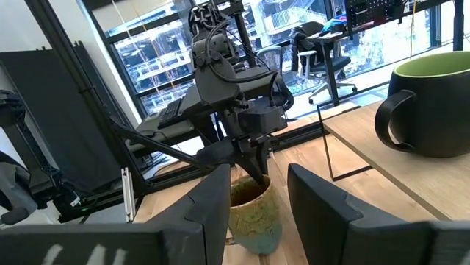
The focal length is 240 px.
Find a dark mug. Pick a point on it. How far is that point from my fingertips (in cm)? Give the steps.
Where the fingertips would meet: at (262, 172), depth ≈ 10.9 cm
Dark mug: at (423, 111), depth ≈ 25.4 cm
Forward = object depth - fingertip depth = 25.4 - 10.9 = 14.5 cm
Right of the fingertips ≈ 18.9 cm
Down from the fingertips ≈ -4.1 cm
Total distance = √(forward² + right² + down²) = √(14.5² + 18.9² + (-4.1)²) = 24.2 cm
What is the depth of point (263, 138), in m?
0.405
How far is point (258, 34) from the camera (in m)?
3.488
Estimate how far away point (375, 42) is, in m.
3.432
